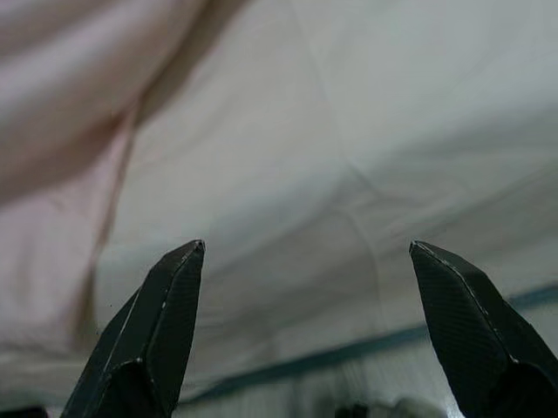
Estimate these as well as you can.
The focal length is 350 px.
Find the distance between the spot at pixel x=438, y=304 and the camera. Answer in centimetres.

Looks like 9.4 cm.

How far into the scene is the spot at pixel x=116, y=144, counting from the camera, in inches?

It's 8.4 in away.

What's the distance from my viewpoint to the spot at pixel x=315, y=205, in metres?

Close to 0.180 m.

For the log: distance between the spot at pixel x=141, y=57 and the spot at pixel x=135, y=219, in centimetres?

About 10.2 cm apart.

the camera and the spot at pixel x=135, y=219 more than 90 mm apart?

yep

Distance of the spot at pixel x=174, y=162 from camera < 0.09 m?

nope

